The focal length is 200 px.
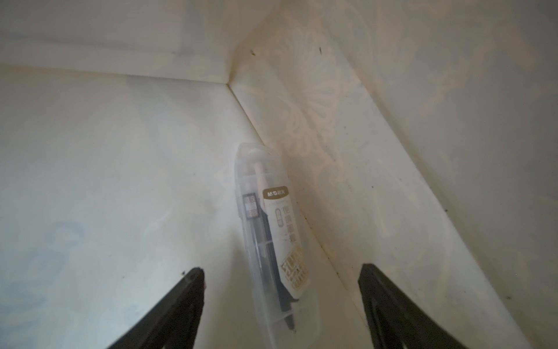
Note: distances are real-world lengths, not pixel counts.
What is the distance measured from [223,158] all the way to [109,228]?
3.18 inches

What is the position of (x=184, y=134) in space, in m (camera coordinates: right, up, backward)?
(-0.071, 0.026, -0.145)

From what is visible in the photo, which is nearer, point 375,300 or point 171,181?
point 375,300

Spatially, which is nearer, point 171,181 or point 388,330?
point 388,330

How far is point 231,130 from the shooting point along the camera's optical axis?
0.17 m

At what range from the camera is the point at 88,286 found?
0.10 meters

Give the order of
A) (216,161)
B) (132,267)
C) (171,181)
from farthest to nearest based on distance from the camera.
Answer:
(216,161) → (171,181) → (132,267)

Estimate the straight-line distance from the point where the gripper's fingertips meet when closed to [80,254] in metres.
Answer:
0.10

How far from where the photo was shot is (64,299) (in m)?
0.09

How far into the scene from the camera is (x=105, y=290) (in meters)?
0.10

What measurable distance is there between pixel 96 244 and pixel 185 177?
56 millimetres

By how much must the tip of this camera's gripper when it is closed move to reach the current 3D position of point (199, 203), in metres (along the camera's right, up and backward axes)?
(-0.058, 0.030, -0.043)

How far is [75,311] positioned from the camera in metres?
0.09

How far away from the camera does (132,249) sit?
0.11 metres

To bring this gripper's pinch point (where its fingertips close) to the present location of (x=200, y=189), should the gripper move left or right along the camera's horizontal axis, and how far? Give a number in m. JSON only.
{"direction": "left", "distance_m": 0.058}

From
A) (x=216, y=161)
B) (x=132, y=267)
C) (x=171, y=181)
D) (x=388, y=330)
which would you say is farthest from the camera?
(x=216, y=161)

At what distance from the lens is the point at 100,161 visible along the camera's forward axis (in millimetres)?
114

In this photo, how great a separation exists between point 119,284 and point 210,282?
0.05m

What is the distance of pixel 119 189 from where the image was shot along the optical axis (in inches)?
4.52

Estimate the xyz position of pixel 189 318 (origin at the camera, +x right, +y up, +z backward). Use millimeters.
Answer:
(-40, -59, -85)

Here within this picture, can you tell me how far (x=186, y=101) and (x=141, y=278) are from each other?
11.7 cm

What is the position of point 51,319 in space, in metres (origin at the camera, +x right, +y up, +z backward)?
(-0.105, -0.063, -0.090)

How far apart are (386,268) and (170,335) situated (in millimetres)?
173

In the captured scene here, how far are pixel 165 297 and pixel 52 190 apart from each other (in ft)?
0.28

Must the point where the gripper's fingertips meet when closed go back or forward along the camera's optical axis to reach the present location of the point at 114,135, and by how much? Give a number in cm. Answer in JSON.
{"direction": "forward", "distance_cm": 2.6}

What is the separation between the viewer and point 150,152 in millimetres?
129

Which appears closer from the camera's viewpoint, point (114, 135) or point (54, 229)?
point (54, 229)
